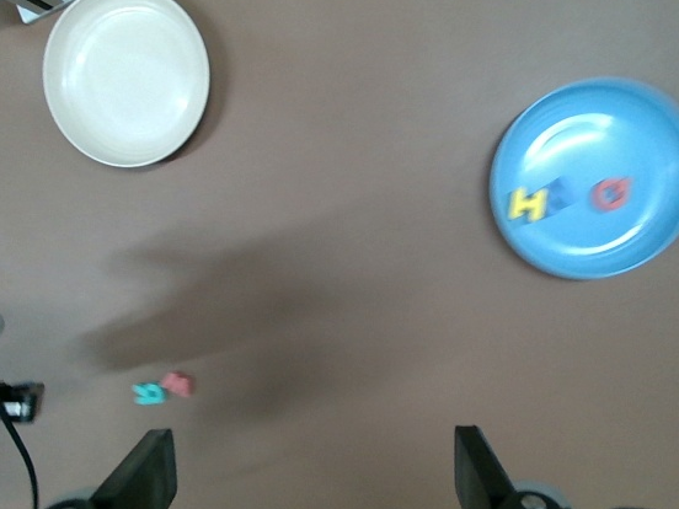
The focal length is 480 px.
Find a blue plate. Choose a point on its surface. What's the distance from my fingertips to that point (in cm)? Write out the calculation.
Where the fingertips would meet: at (315, 434), depth ≈ 16.4 cm
Blue plate: at (603, 241), depth ≈ 49.8 cm
Forward = object depth − fingertip depth = 49.8 − 16.4 = 33.4 cm
Right of the fingertips ≈ 28.1 cm
Down from the fingertips ≈ -8.1 cm
Total distance = √(forward² + right² + down²) = √(33.4² + 28.1² + (-8.1)²) = 44.4 cm
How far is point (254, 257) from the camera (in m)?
0.561
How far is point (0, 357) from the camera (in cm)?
62.6
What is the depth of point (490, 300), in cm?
53.0
